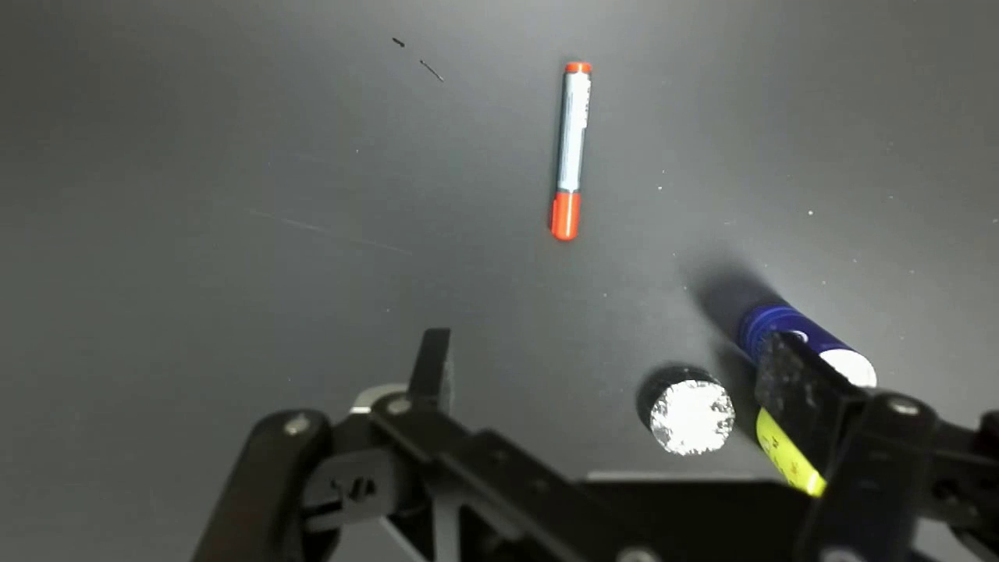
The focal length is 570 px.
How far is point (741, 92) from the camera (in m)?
0.434
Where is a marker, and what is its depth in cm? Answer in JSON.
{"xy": [577, 69], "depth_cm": 41.7}
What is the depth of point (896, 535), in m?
0.074
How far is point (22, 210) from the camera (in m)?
0.475
